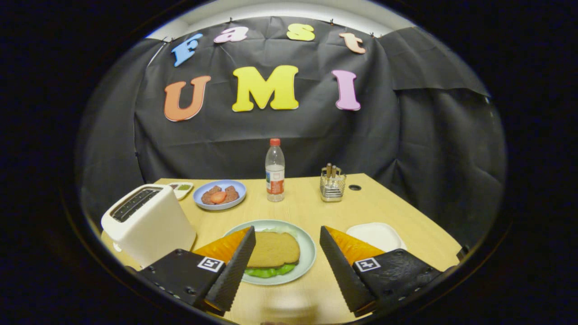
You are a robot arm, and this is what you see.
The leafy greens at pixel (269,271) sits 173 mm from the camera.
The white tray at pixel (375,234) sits 278 mm from the camera.
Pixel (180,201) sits 407 mm from the camera.
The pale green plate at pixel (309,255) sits 234 mm from the camera.
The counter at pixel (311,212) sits 429 mm from the camera.
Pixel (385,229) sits 288 mm from the camera.
